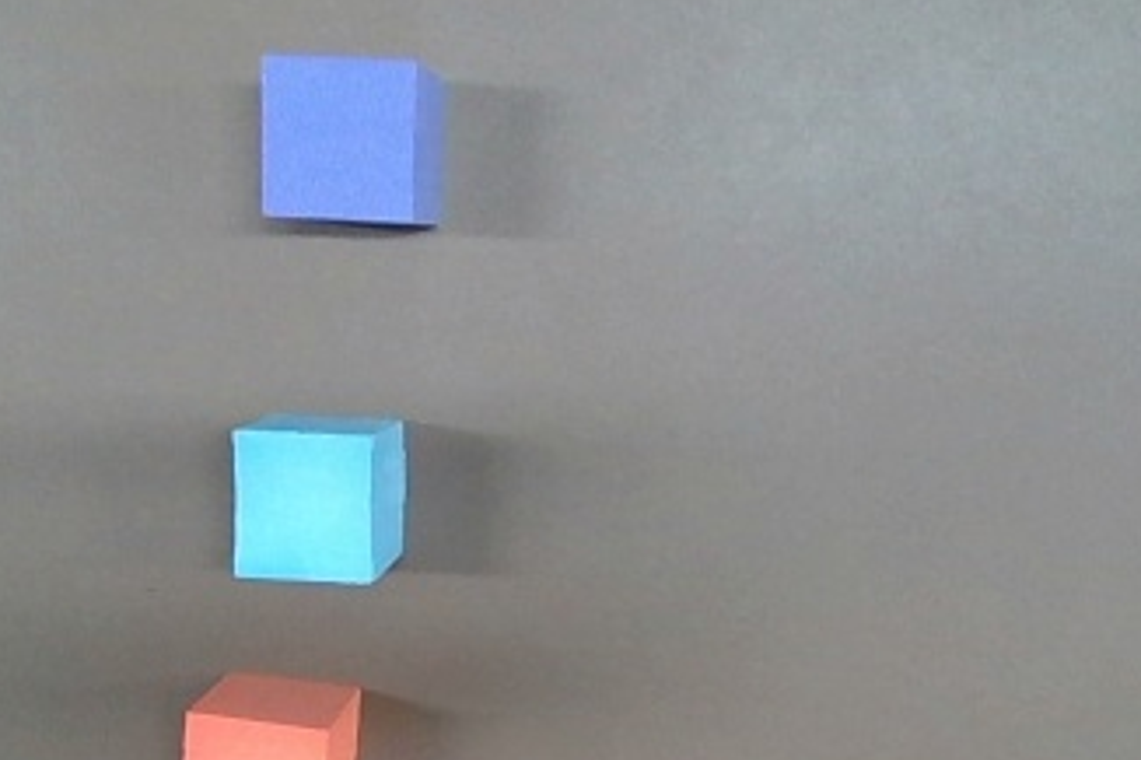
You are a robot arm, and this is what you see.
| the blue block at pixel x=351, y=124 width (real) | 6.9 cm |
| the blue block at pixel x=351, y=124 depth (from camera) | 51.5 cm |
